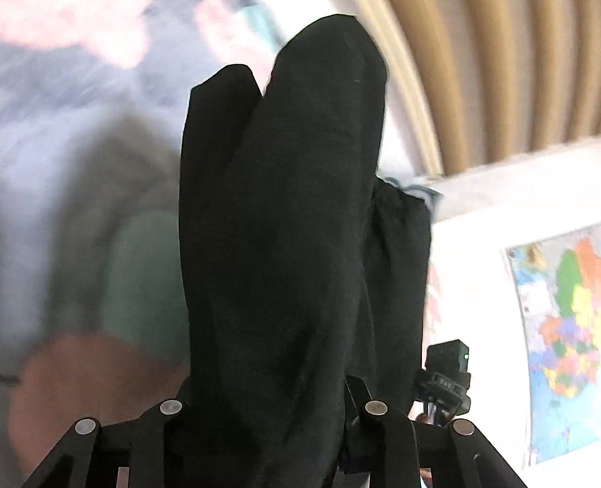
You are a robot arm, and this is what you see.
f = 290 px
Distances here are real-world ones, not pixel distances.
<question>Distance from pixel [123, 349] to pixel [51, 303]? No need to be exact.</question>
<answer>approx 0.06 m</answer>
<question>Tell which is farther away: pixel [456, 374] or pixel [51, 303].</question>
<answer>I'd go with pixel [456, 374].</answer>
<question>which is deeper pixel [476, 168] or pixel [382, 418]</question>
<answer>I think pixel [476, 168].</answer>
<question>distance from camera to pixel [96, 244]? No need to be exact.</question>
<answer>The camera is 0.18 m from pixel [96, 244].</answer>
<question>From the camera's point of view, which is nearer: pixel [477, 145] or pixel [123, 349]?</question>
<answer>Pixel [123, 349], I think.</answer>
